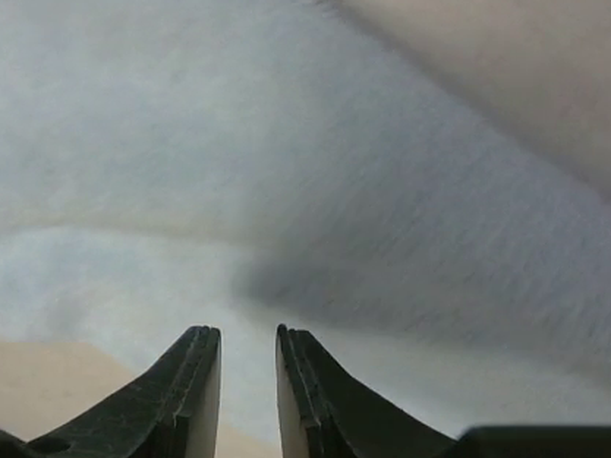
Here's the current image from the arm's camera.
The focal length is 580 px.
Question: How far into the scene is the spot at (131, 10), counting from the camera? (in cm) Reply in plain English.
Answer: The estimated depth of the spot at (131, 10) from the camera is 11 cm.

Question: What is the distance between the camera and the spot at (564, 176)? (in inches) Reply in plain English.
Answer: Looking through the camera, the spot at (564, 176) is about 5 in away.

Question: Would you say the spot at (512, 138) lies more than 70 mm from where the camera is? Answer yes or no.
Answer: Yes.

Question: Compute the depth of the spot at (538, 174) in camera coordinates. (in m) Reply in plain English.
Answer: From the viewpoint of this photo, the spot at (538, 174) is 0.12 m away.

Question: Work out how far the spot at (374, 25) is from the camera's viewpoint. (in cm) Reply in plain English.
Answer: Seen from the camera, the spot at (374, 25) lies at a depth of 10 cm.

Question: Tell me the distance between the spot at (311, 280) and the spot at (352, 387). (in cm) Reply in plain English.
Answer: As the crow flies, the spot at (311, 280) to the spot at (352, 387) is 6 cm.

